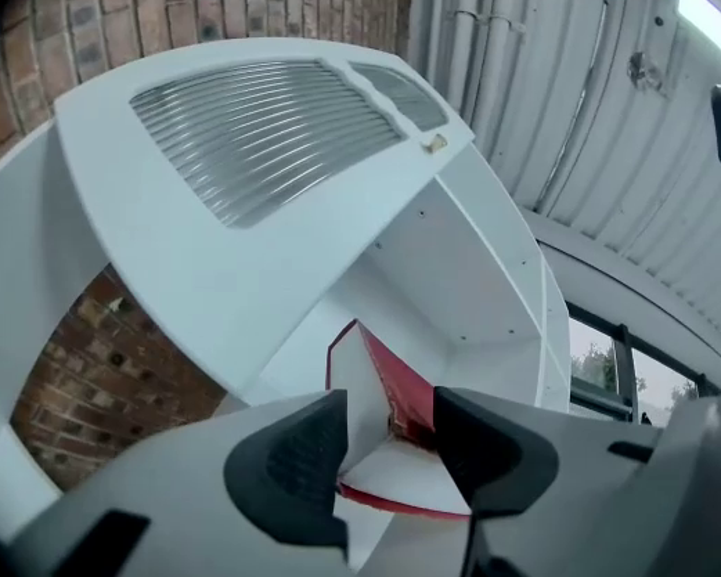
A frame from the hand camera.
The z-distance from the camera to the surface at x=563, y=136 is 78 cm.
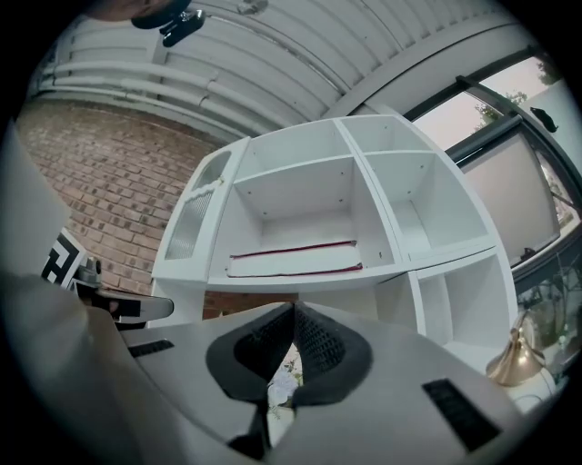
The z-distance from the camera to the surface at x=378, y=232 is 27 cm.
